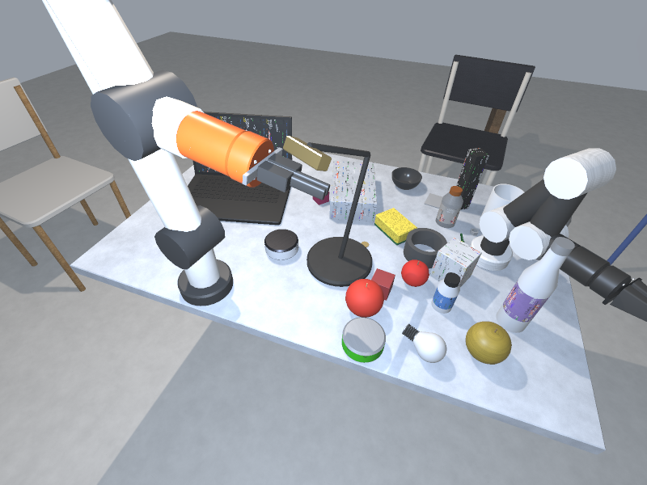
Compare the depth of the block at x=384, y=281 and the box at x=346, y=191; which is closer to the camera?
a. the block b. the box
a
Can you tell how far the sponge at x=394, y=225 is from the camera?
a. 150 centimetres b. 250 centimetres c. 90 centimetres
c
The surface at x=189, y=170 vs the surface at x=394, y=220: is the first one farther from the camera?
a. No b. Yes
b
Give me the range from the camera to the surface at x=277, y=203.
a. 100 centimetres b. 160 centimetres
a
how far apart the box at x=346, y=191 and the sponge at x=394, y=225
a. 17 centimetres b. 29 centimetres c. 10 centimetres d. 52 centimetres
a
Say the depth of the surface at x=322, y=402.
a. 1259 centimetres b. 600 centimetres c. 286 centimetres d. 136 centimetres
d
